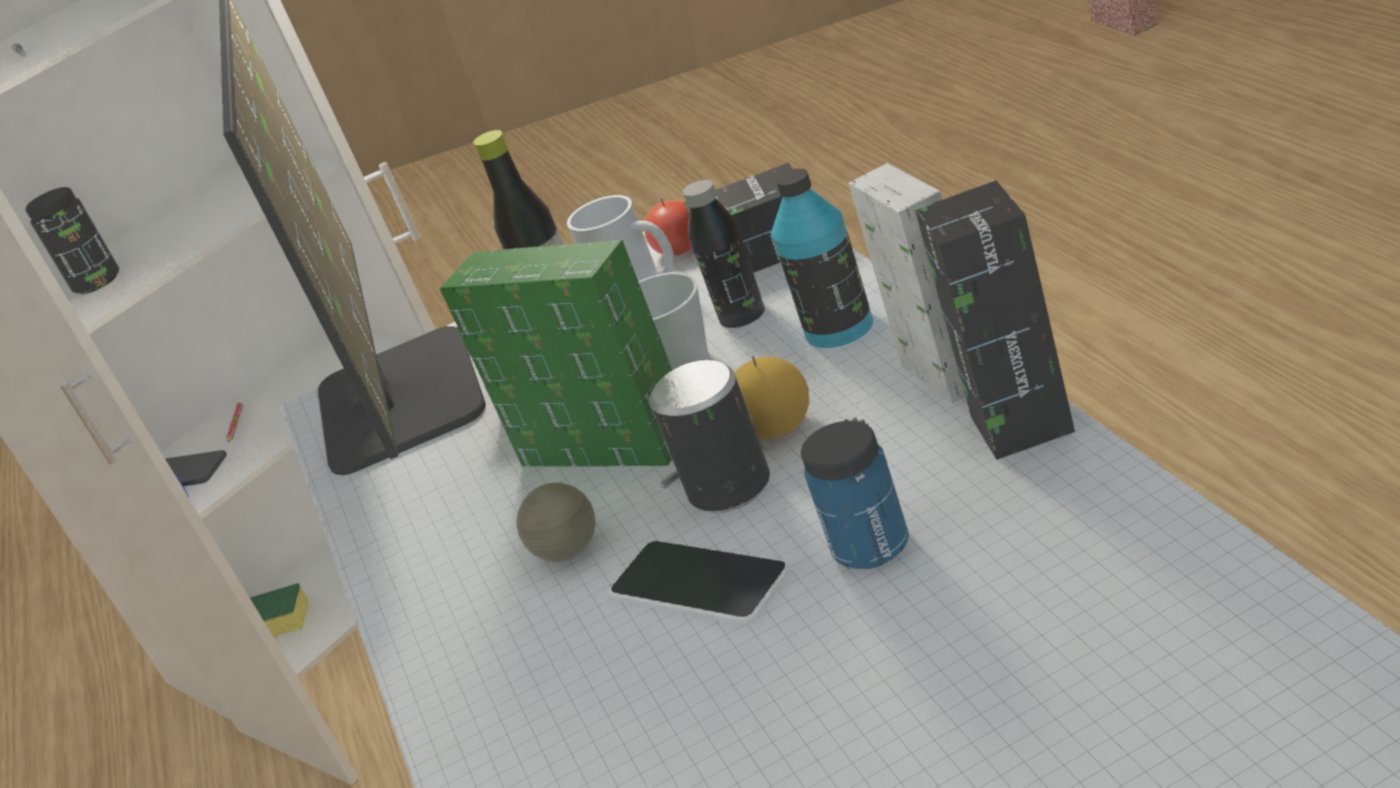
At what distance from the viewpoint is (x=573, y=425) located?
1.42 meters

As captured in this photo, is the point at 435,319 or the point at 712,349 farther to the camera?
the point at 435,319

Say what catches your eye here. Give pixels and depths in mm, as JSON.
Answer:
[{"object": "box", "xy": [564, 352], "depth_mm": 1365}, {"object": "jar", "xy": [854, 495], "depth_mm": 1155}]

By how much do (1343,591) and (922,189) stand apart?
3.096ft

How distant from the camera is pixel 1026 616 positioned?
110.4 cm

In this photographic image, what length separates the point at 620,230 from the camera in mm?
1626

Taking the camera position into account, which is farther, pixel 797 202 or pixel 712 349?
pixel 712 349

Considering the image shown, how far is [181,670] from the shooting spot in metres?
2.38

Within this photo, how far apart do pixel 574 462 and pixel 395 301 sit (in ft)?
3.57

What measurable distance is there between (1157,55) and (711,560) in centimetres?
236.4

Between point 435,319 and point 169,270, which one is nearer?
point 169,270

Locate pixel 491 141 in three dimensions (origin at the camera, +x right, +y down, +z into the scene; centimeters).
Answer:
(-20.6, -24.9, 154.9)

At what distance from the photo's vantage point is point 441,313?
3.31 m

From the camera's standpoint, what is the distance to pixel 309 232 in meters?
1.46

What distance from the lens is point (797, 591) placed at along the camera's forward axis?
120.4 centimetres

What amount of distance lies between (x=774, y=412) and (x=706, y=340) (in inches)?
8.19

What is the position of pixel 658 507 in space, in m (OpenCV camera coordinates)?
(-0.036, 0.098, 1.354)

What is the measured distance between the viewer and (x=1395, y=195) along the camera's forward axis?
2552 mm
